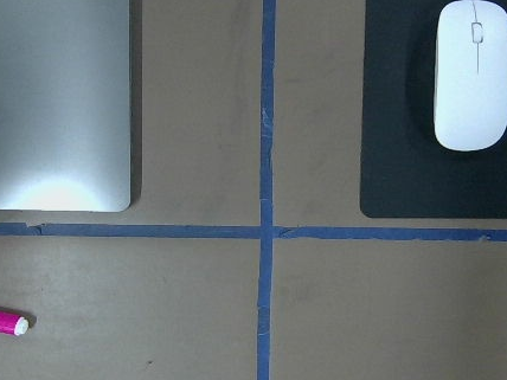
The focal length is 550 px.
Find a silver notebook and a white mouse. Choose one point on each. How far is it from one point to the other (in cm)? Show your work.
Silver notebook: pixel (10, 25), depth: about 41.0 cm
White mouse: pixel (475, 37), depth: about 40.3 cm
Gap across the image: about 34.4 cm
Depth gap = 41.0 - 40.3 = 0.7 cm
Straight-line distance = sqrt(gap across the image^2 + depth gap^2) = sqrt(34.4^2 + 0.7^2) = 34.4 cm
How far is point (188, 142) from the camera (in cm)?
43.2
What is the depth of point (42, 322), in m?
0.449
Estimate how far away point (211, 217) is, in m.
0.440
